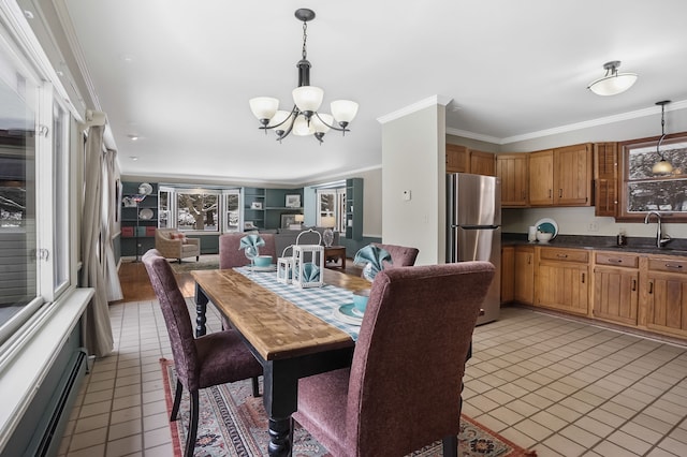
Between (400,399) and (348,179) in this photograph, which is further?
(348,179)

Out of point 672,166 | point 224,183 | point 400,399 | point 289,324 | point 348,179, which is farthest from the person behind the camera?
point 224,183

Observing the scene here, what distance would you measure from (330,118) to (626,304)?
3559mm

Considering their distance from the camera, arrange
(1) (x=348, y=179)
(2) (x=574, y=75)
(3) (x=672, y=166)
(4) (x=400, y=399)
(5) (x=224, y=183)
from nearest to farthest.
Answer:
(4) (x=400, y=399)
(2) (x=574, y=75)
(3) (x=672, y=166)
(1) (x=348, y=179)
(5) (x=224, y=183)

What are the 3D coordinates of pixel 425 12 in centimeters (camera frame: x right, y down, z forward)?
(48, -128, 208)

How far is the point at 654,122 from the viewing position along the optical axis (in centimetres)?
381

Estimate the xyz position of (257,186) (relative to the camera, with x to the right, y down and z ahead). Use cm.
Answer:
(-278, -137, 1134)

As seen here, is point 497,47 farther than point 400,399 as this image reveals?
Yes

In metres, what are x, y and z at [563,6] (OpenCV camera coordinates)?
(1.27, -1.28, 2.03)

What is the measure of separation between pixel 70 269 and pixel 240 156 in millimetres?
4754

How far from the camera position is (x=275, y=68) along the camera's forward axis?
2.88 m

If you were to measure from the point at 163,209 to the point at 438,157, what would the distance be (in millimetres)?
9005

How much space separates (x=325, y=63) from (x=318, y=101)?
86 cm

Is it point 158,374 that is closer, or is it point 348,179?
point 158,374

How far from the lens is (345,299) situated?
180cm

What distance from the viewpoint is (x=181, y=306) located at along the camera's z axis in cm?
157

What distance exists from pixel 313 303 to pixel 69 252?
195 centimetres

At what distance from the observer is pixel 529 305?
4527mm

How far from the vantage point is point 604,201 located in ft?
13.5

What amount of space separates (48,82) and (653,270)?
5074mm

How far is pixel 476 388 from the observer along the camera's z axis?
2408mm

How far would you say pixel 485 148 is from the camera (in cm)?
501

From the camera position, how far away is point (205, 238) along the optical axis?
35.6 ft
